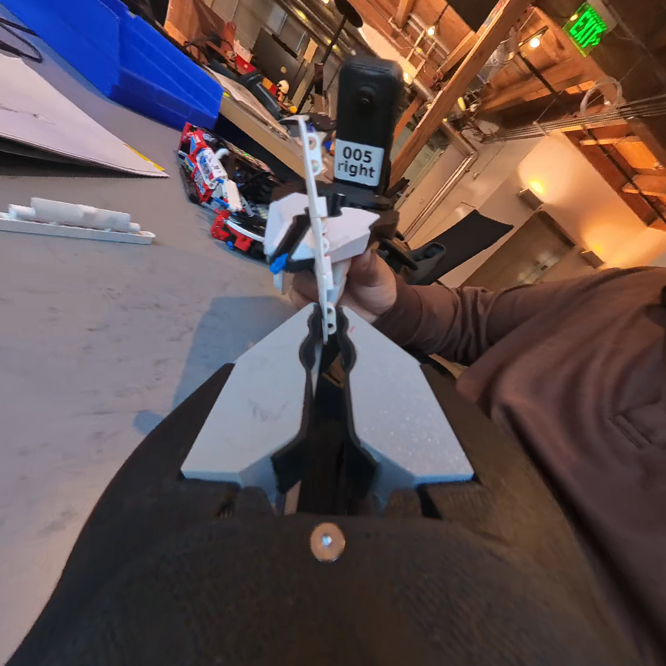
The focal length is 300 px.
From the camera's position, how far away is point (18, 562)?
0.093 meters

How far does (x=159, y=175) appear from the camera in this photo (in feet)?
1.177

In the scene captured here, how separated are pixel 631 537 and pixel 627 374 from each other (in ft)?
0.411

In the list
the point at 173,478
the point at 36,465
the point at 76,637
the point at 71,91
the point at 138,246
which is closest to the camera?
the point at 76,637

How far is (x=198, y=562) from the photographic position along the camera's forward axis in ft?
0.153

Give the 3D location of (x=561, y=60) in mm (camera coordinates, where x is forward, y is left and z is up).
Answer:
(3886, -2949, 3515)

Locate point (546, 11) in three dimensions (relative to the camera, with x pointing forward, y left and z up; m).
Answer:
(2.970, -2.103, 3.171)

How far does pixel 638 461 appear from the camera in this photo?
0.658 ft

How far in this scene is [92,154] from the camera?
294 mm

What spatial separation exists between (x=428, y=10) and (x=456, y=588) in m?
7.309

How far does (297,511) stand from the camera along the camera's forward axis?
166 mm

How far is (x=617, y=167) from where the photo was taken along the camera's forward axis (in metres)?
4.939

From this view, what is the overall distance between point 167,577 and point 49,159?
1.079 feet

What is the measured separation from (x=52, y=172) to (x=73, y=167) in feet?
0.097

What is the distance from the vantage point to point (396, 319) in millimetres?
369

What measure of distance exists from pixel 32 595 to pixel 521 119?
7.012 metres

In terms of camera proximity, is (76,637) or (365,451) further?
(365,451)

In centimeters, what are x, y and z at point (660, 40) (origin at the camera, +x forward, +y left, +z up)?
(279.4, -303.3, 270.9)

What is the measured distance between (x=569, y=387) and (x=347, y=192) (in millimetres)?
252

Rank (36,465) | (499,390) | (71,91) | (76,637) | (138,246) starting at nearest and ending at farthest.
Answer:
(76,637) → (36,465) → (138,246) → (499,390) → (71,91)

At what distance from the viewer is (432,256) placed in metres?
1.276

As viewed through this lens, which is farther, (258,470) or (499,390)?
(499,390)
